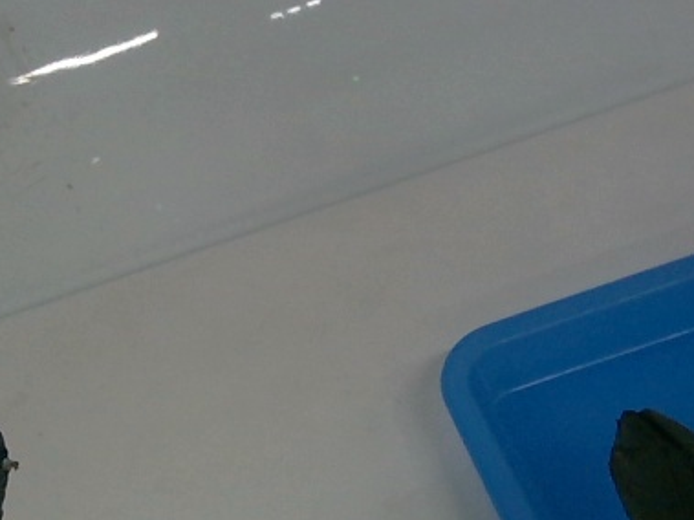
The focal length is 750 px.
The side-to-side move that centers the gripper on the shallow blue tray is 20.5 centimeters right.
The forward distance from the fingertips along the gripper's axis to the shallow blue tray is 22.4 centimeters.
